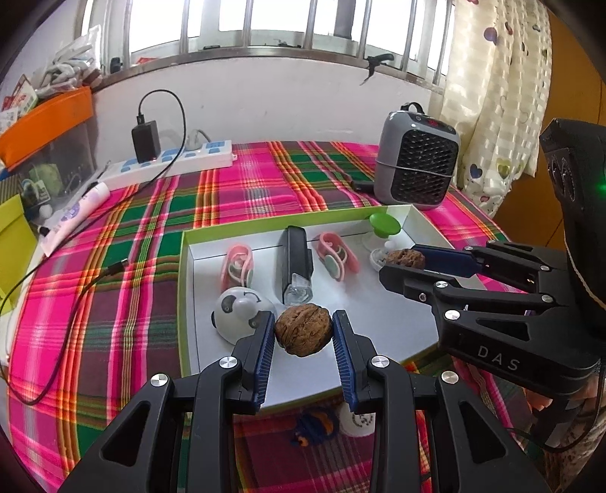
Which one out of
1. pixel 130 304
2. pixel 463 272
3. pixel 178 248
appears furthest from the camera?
pixel 178 248

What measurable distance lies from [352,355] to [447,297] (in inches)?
2.26

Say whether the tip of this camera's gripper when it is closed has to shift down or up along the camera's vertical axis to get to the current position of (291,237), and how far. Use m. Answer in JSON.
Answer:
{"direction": "up", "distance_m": 0.052}

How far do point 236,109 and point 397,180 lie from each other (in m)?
0.390

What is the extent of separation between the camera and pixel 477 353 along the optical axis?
0.221ft

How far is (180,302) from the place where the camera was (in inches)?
5.21

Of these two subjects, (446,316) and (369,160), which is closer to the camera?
(446,316)

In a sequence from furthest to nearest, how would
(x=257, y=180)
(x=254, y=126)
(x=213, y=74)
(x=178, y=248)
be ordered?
(x=254, y=126)
(x=213, y=74)
(x=257, y=180)
(x=178, y=248)

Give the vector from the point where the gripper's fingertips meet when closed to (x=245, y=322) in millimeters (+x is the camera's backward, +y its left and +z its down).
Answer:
(-14, 37, 7)

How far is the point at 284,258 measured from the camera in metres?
0.183

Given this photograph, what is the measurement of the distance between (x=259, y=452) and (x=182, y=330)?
0.088m

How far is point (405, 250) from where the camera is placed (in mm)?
153

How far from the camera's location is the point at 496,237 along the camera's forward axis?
0.292 meters

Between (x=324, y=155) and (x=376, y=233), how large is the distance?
0.264 metres

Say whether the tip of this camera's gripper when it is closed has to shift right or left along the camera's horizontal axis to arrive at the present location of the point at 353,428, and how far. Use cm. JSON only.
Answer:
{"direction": "right", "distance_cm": 2.8}

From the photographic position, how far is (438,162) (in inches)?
9.60

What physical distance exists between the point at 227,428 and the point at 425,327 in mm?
173

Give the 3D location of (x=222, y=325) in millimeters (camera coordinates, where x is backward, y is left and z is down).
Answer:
(-143, 53, 45)

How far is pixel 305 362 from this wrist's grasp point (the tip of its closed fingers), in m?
0.039

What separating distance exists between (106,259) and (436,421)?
295mm

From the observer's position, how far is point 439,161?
9.56 inches

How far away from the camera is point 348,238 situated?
0.239 m

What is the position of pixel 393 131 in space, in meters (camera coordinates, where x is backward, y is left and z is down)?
(-0.230, -0.106, -0.147)

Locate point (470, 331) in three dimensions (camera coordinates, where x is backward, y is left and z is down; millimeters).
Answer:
(-71, -66, 29)

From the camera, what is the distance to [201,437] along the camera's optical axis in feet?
0.140

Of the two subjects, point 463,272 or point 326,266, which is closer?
point 463,272

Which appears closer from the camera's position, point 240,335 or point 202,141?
point 240,335
